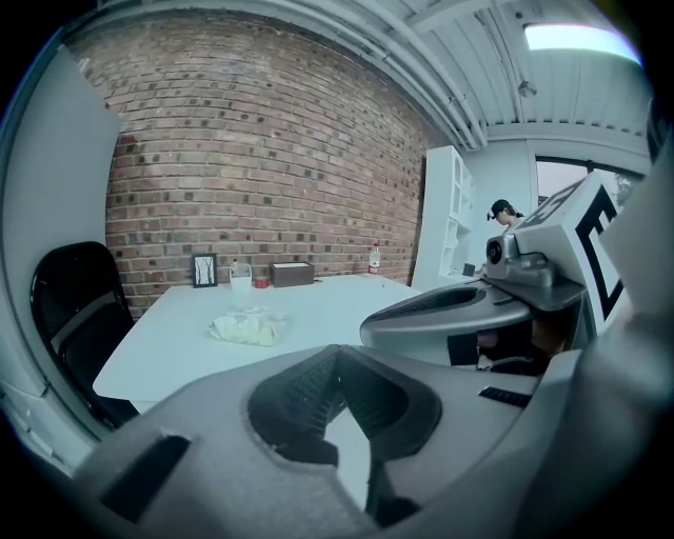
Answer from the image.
(1) The point at (200, 255) to the point at (376, 270), how far (centimeters)?
Solution: 93.3 cm
(2) What's the depth of the point at (376, 270) in this frame (centimeters)?
Solution: 96.3 cm
(3) From where this photo was taken, how far away is the point at (348, 180) (centimeters)?
Solution: 90.4 cm
(4) Quick one: the point at (211, 361) nearer the lens than the point at (393, 273)?
Solution: yep
(5) What's the z-distance of the point at (433, 208) from the camera (centimeters)?
Solution: 122.5 cm
